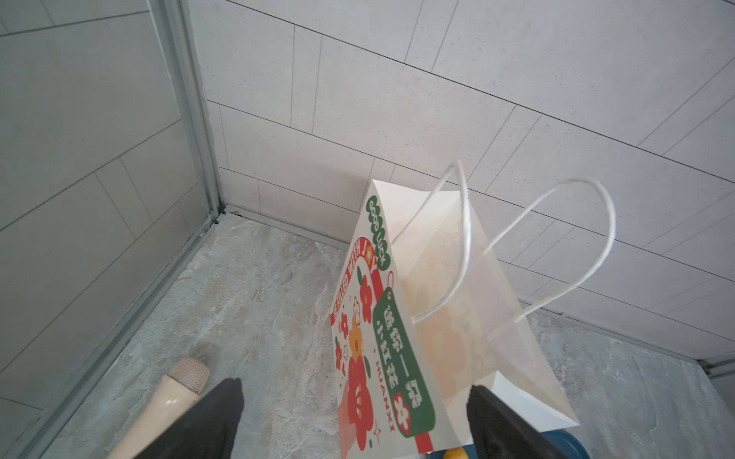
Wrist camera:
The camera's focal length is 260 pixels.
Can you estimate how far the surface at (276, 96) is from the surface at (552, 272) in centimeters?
61.0
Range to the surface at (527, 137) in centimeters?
36.8
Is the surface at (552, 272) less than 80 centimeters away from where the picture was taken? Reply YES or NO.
YES
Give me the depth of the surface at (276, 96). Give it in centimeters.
39.7
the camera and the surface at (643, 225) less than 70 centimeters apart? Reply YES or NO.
YES
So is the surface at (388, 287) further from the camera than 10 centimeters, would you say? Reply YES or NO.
YES
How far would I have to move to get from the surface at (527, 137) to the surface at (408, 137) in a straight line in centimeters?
16.9
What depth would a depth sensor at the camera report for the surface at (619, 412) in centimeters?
46.6
